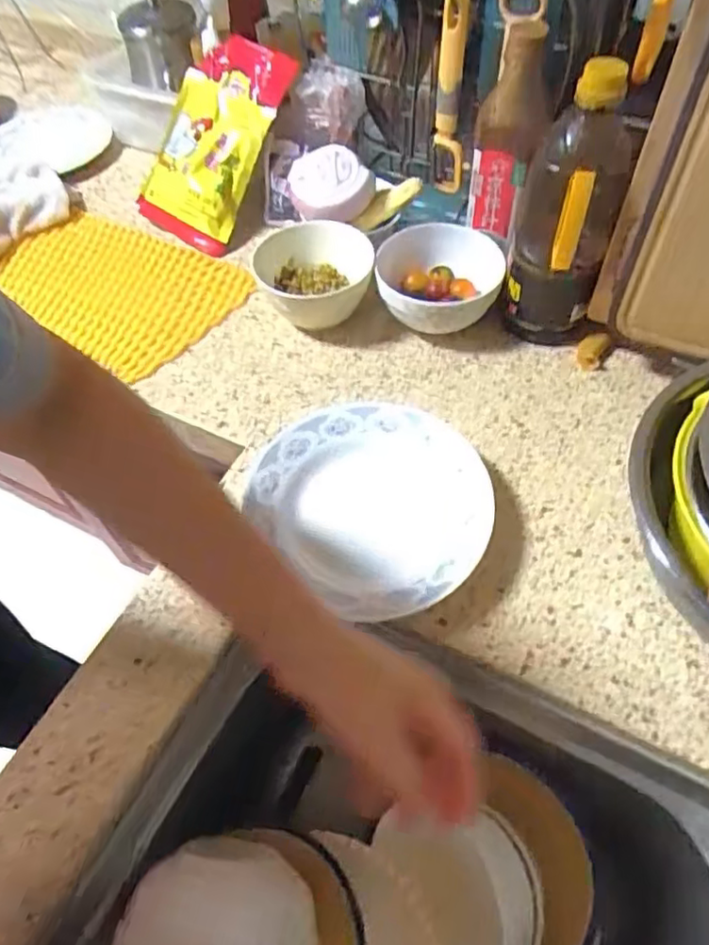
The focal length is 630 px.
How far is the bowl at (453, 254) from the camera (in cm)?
66.3
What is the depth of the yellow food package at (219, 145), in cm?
76.8
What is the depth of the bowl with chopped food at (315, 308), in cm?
69.2
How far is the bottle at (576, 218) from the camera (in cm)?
57.4
